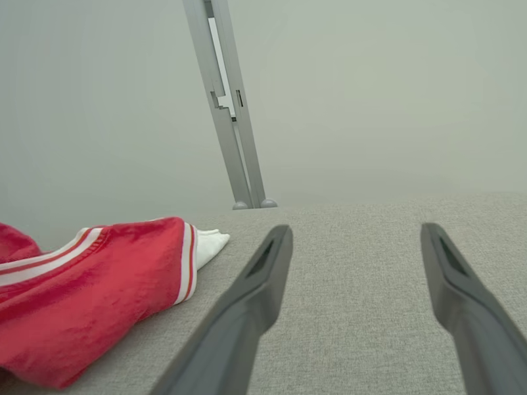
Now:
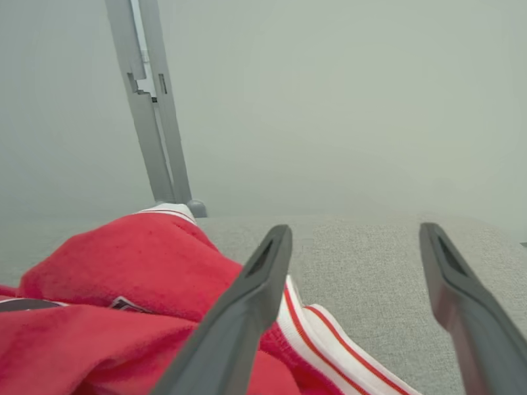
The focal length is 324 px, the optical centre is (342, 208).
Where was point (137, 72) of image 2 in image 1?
[218, 90]
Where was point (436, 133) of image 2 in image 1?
[489, 119]
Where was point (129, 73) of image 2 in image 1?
[211, 92]
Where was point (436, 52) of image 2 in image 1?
[483, 40]
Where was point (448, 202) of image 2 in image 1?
[506, 186]
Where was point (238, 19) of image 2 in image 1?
[300, 33]
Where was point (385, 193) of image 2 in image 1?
[441, 181]
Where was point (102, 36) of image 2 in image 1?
[189, 62]
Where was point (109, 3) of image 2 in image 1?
[193, 33]
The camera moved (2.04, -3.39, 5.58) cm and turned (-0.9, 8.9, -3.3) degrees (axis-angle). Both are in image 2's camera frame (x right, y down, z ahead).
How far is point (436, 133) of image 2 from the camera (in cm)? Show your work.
Match in image 1: (489, 119)
Lens distortion: small
Corrected for the turn = (489, 119) rotated by (0.9, -8.9, 3.3) degrees = (437, 125)
Shift in y = 125 − 133 = -8 px, too small to triangulate
Depth ≈ 73.2 cm
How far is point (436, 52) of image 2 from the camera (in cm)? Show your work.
Match in image 1: (483, 40)
Lens distortion: small
Corrected for the turn = (483, 40) rotated by (0.9, -8.9, 3.3) degrees = (436, 50)
Shift in y = 50 − 52 = -2 px, too small to triangulate
Depth ≈ 64.7 cm
